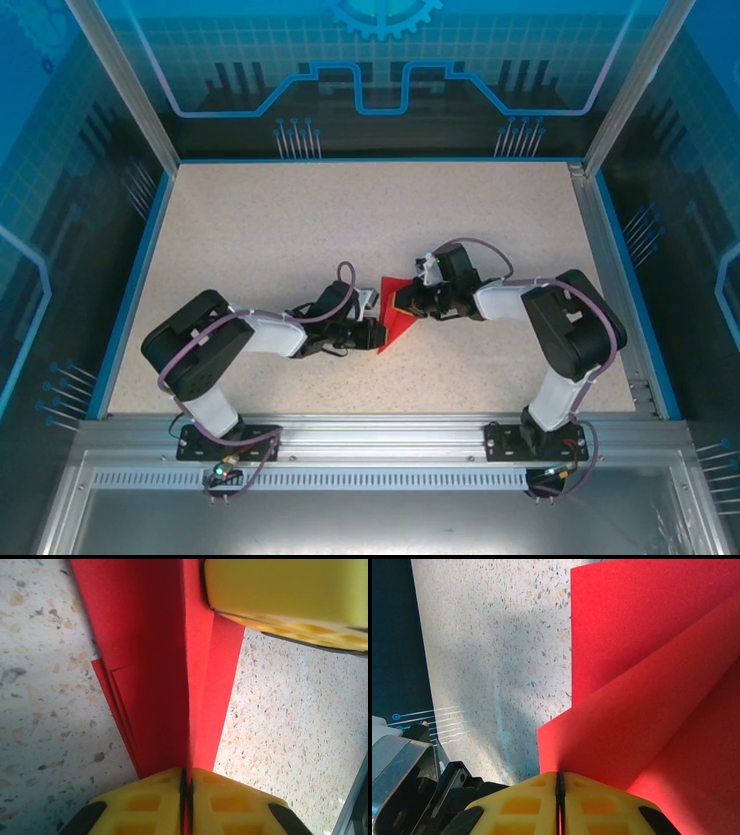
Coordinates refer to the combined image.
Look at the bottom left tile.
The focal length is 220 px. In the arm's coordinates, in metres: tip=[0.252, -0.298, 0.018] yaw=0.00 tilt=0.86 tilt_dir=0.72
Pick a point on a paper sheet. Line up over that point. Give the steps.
Paper sheet: pixel (155, 657)
Going straight down, the gripper lands at: (175, 774)
Offset right in the image ≈ -0.017 m
Offset up in the image ≈ 0.049 m
Image right, in the arm's axes = (cos(yaw), sin(yaw)) = (cos(0.00), sin(0.00)) = (1.000, 0.000)
Image up, in the arm's axes = (-sin(yaw), cos(yaw)) = (0.000, 1.000)
Move = offset right × image right + offset up × image up = -0.017 × (1.000, 0.000) + 0.049 × (0.000, 1.000) = (-0.017, 0.049) m
Goal = tip + move = (0.252, -0.298) + (-0.017, 0.049) = (0.235, -0.249) m
Length of the move = √((-0.017)² + 0.049²) = 0.052 m
Lined up to begin with (within 0.02 m)? 0.052 ≥ 0.02, so no
